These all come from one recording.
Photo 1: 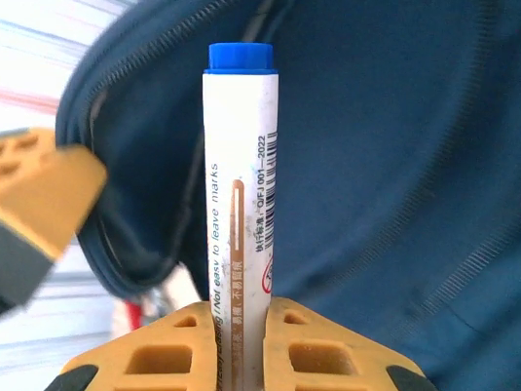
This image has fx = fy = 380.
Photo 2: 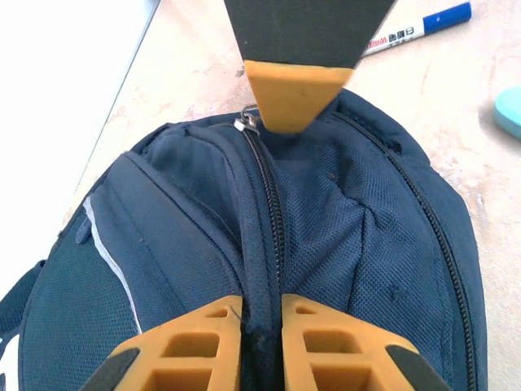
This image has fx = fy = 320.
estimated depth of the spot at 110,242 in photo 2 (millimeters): 158
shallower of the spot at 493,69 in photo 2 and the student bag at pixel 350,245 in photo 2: student bag at pixel 350,245 in photo 2
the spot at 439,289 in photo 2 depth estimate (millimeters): 107
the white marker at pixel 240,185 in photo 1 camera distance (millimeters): 71
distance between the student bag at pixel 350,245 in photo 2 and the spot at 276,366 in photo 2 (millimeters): 52
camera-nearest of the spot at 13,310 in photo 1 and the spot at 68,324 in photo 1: spot at 13,310 in photo 1
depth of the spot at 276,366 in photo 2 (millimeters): 75
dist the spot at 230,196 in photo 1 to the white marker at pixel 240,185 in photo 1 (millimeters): 3
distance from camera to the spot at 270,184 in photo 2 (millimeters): 109
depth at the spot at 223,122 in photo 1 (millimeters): 68
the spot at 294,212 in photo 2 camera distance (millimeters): 119
